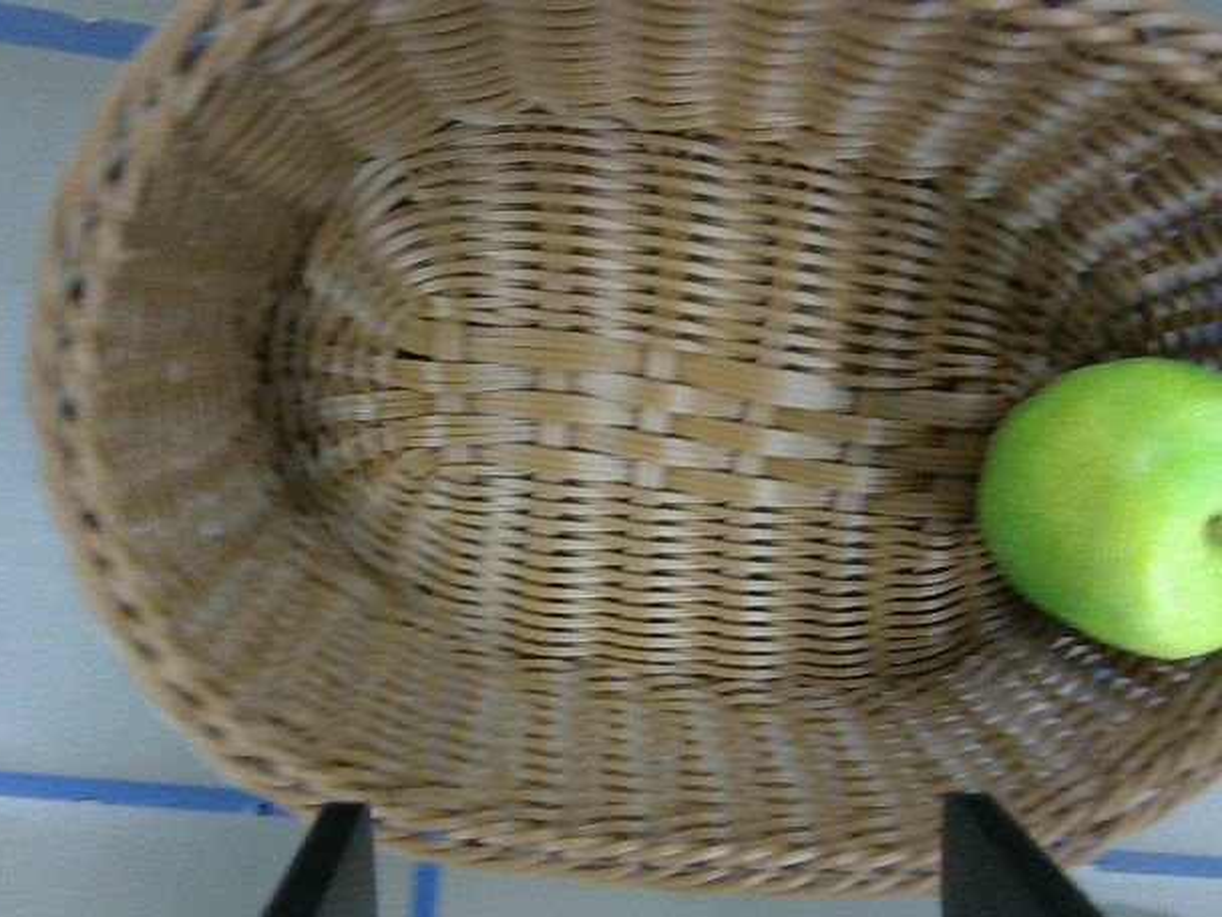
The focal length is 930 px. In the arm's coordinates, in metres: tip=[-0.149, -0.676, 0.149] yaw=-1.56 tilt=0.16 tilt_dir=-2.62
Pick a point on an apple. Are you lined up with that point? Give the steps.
Apple: at (1098, 497)
Where the gripper would land: (588, 568)
Error right in the image ≈ 0.130 m
Error up in the image ≈ 0.033 m
Image right, in the arm's axes = (cos(yaw), sin(yaw)) = (cos(-1.56), sin(-1.56)) = (0.011, -1.000)
Image up, in the arm's axes = (-sin(yaw), cos(yaw)) = (1.000, 0.011)
Move = error right × image right + error up × image up = 0.130 × (0.011, -1.000) + 0.033 × (1.000, 0.011) = (0.034, -0.130) m
Target = tip + move = (-0.149, -0.676) + (0.034, -0.130) = (-0.115, -0.806) m
Length of the move = √(0.034² + (-0.130)²) = 0.134 m
Lined up (within 0.02 m)? 0.134 ≥ 0.02, so no
